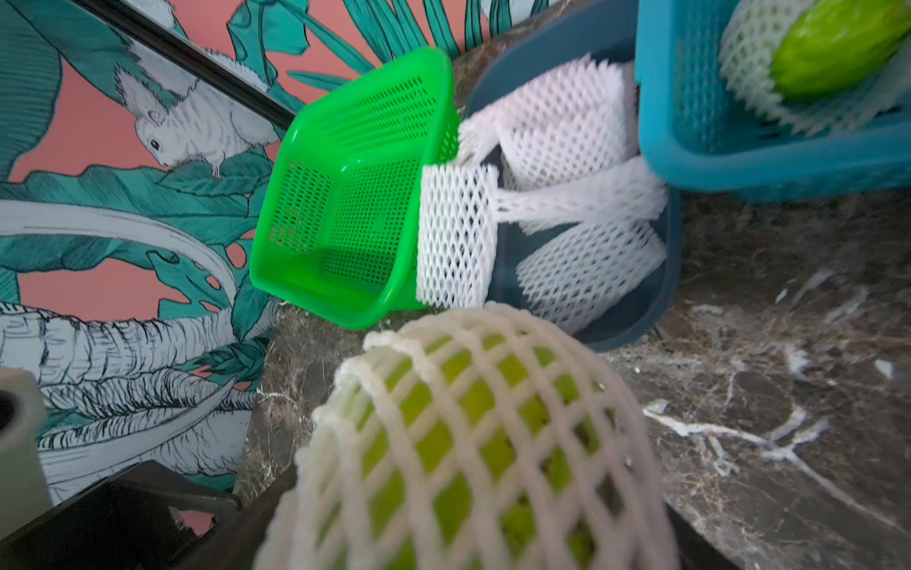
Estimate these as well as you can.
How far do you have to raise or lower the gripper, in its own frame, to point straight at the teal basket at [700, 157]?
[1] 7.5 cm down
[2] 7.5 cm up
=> [2] 7.5 cm up
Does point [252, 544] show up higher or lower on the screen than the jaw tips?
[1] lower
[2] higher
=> [1] lower
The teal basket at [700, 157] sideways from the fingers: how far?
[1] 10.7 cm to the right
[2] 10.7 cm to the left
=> [1] 10.7 cm to the right
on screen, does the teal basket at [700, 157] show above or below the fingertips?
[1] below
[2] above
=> [2] above
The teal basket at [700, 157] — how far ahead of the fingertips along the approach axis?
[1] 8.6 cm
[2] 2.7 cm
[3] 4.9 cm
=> [1] 8.6 cm
